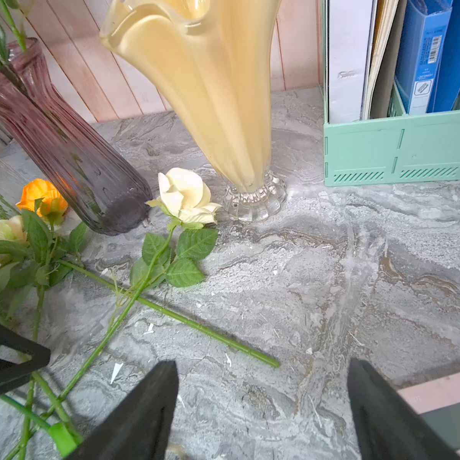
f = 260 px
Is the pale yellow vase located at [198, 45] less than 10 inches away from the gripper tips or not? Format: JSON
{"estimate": true}
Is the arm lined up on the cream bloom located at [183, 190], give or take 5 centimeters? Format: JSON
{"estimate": false}
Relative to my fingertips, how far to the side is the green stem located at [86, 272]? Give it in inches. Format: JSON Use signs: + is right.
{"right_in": -9.9}
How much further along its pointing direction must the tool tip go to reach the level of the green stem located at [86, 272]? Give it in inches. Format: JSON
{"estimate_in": 9.0}
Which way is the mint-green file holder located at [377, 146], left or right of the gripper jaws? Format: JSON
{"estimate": "right"}
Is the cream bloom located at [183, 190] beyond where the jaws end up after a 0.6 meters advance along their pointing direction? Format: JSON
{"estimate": false}
